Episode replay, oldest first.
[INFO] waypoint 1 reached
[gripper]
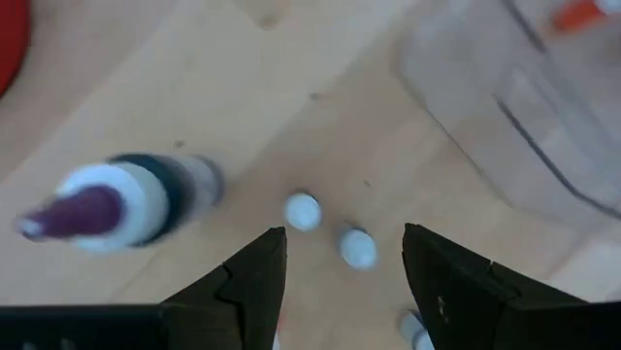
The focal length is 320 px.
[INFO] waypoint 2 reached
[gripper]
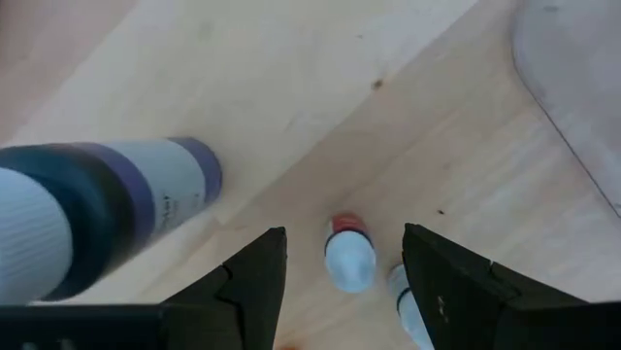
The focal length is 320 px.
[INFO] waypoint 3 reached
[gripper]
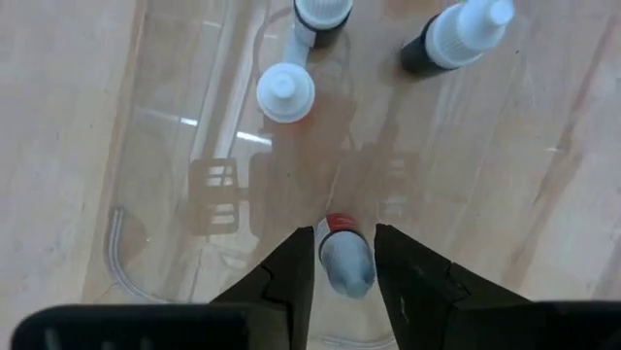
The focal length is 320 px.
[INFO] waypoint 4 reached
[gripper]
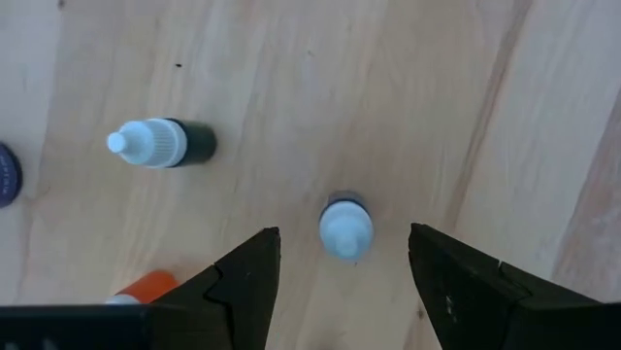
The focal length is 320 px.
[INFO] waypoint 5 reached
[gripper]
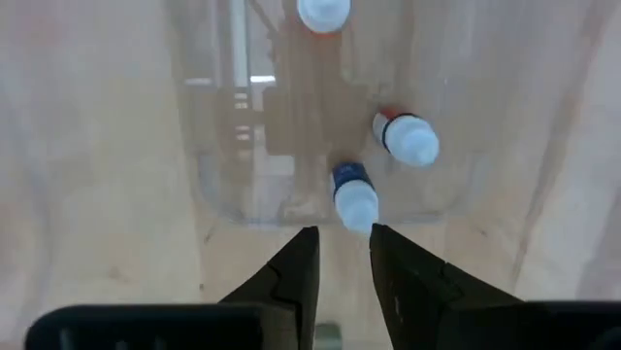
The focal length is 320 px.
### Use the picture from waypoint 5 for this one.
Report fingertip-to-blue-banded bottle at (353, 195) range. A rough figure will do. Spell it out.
twenty millimetres

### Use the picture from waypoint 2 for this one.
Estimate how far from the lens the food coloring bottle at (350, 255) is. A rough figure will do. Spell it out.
one hundred seven millimetres

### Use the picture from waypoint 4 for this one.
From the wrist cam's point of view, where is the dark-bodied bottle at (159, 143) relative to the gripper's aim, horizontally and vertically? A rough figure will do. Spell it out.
left by sixty-one millimetres / up by thirty-one millimetres

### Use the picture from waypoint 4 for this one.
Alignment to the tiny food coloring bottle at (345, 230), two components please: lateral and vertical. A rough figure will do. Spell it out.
right by zero millimetres / up by six millimetres

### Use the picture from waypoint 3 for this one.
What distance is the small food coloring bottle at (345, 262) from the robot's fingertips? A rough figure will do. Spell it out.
twenty-one millimetres

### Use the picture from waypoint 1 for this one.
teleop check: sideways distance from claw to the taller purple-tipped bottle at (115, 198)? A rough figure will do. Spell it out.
left by seventy-two millimetres

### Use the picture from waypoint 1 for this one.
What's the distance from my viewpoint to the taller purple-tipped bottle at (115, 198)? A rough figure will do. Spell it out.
ninety-eight millimetres

